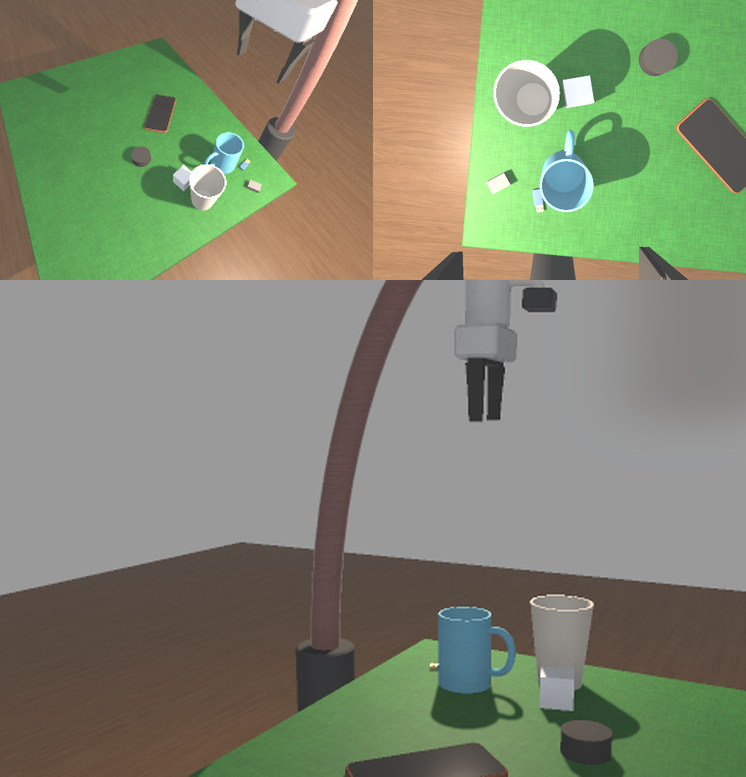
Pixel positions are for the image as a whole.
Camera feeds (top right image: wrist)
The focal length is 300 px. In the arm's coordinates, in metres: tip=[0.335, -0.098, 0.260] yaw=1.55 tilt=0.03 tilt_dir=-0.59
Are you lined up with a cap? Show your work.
Cap: at (658, 57)
Where the gripper would land: (553, 160)
Offset right in the image ~ 0.163 m
Offset up in the image ~ 0.157 m
Image right, in the arm's axes = (cos(yaw), sin(yaw)) = (cos(1.55), sin(1.55)) = (0.021, 1.000)
Image up, in the arm's axes = (-sin(yaw), cos(yaw)) = (-1.000, 0.021)
Move = offset right * image right + offset up * image up = 0.163 * (0.021, 1.000) + 0.157 * (-1.000, 0.021) = (-0.154, 0.166) m
New position = tip + move = (0.335, -0.098) + (-0.154, 0.166) = (0.181, 0.068) m
Length of the move = sqrt((-0.154)**2 + 0.166**2) = 0.226 m
Lined up (within 0.02 m)? 0.226 >= 0.02, so no
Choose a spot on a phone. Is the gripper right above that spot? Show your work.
Phone: at (716, 143)
Where the gripper would land: (553, 160)
Offset right in the image ~ 0.265 m
Offset up in the image ~ 0.024 m
Image right, in the arm's axes = (cos(yaw), sin(yaw)) = (cos(1.55), sin(1.55)) = (0.021, 1.000)
Image up, in the arm's axes = (-sin(yaw), cos(yaw)) = (-1.000, 0.021)
Move = offset right * image right + offset up * image up = 0.265 * (0.021, 1.000) + 0.024 * (-1.000, 0.021) = (-0.018, 0.266) m
New position = tip + move = (0.335, -0.098) + (-0.018, 0.266) = (0.317, 0.168) m
Length of the move = sqrt((-0.018)**2 + 0.266**2) = 0.267 m
Lined up (within 0.02 m)? 0.267 >= 0.02, so no
